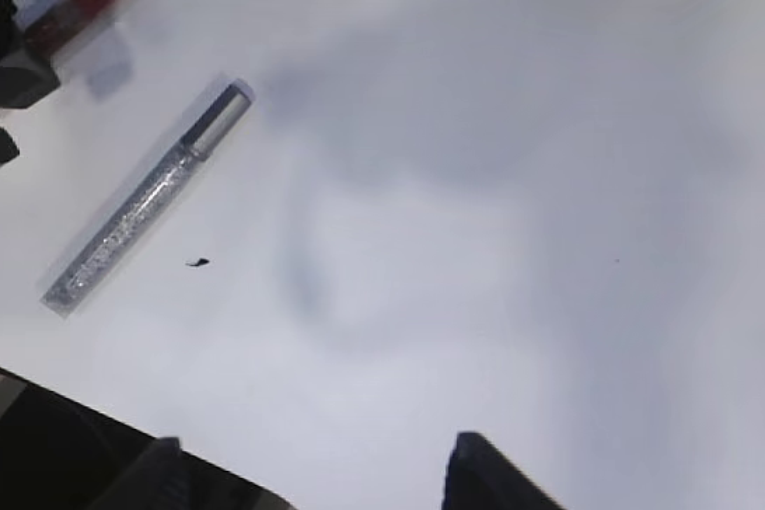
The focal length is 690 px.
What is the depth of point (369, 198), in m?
0.30
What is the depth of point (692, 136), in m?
0.28
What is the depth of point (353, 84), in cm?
28.9
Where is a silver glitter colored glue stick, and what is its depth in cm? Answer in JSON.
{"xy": [166, 181], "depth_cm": 29.4}
